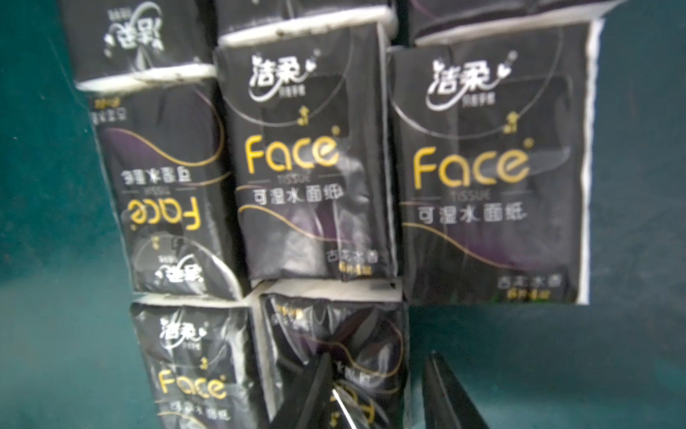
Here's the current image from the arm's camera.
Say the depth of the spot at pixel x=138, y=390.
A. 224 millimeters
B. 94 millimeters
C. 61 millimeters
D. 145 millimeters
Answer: D
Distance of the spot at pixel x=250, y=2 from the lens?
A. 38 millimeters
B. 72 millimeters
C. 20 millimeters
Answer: B
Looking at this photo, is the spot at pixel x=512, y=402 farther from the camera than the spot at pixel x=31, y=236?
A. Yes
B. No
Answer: B
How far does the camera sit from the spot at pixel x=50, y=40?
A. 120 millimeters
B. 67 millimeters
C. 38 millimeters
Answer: A
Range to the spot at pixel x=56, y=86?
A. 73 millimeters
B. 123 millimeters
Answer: B
